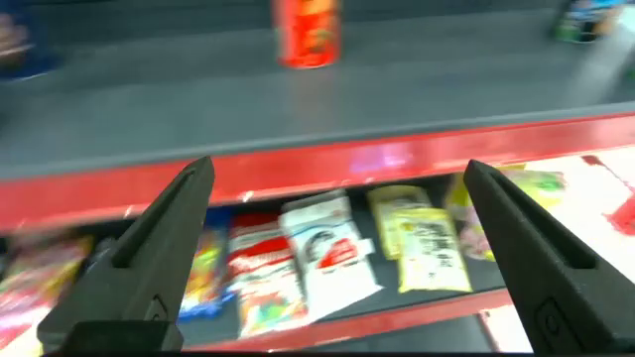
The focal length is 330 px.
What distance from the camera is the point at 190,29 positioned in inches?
19.15

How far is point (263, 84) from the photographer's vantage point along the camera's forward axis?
37.4cm

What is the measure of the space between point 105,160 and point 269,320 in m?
0.422

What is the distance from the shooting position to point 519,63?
402mm

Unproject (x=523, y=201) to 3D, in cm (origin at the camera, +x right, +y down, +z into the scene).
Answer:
(6.7, 0.6, 10.5)

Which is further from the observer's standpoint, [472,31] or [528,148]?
[472,31]

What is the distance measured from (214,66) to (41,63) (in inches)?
8.21

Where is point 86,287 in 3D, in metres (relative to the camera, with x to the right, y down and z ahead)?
(-0.051, 0.023, 0.072)

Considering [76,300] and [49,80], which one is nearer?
[76,300]

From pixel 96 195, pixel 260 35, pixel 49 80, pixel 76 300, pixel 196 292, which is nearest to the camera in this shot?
pixel 76 300

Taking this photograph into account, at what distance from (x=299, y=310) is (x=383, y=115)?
0.421 metres

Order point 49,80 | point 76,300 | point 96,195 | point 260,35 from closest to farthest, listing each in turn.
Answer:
point 76,300 → point 96,195 → point 49,80 → point 260,35

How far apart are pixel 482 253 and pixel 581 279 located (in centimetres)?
66.7

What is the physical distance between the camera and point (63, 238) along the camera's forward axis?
2.305ft

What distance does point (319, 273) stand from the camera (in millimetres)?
624

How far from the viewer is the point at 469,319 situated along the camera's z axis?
98.5 cm

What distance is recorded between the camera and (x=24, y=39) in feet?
1.220

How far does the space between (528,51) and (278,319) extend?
1.886 feet

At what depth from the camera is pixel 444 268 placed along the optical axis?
25.40 inches

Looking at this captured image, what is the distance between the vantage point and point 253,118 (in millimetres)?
322

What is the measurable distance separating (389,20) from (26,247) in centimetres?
85.9

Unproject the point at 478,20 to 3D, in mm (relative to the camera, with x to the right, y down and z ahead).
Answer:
(261, -267, 523)

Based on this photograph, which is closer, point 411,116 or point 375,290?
point 411,116
